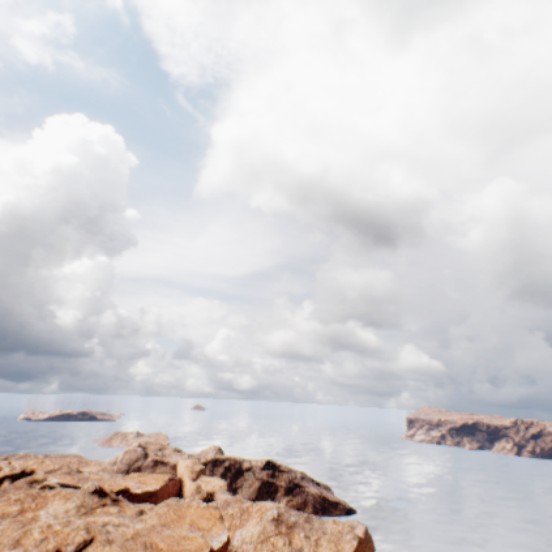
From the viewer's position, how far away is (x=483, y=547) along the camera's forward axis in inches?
3298

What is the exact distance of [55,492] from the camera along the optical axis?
6191 centimetres

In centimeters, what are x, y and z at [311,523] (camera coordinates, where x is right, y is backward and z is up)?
(514, -6799, -3711)

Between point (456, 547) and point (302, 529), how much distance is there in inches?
1401

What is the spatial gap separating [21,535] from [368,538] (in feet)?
151

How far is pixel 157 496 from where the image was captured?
7633 cm

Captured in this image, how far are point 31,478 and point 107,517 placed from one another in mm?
21802

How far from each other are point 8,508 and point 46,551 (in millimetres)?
19661

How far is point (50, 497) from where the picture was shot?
6027 cm

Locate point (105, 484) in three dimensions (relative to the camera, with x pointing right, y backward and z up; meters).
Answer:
(-30.56, -77.61, -36.36)

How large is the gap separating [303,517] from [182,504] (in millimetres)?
18826

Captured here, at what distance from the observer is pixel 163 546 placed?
154ft

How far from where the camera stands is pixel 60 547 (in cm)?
4182

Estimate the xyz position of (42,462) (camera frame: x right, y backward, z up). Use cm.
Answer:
(-4321, -7980, -3367)

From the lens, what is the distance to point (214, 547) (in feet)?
153

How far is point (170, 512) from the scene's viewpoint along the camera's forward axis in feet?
176

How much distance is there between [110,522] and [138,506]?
1411cm

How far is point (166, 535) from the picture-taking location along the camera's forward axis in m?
49.2

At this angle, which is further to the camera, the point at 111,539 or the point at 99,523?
the point at 99,523

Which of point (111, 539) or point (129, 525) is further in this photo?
point (129, 525)
